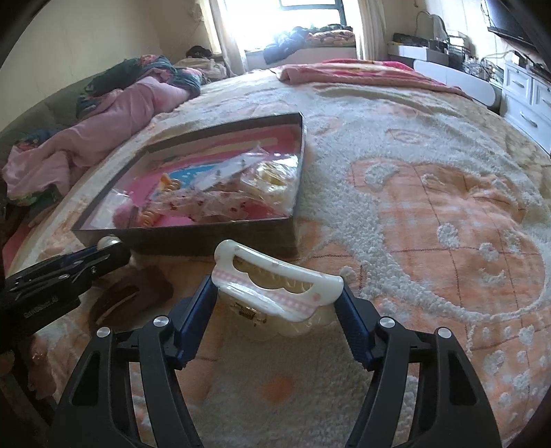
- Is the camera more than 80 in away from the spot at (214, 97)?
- No
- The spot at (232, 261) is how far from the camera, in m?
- It's about 0.114 m away.
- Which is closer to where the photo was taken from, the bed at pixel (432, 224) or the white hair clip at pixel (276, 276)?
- The white hair clip is closer.
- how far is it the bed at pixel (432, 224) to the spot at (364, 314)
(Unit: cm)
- ~12.1 cm
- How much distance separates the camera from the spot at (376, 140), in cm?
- I'd say 25.8 cm.
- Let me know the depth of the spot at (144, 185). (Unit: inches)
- It's roughly 11.4 in from the lens.
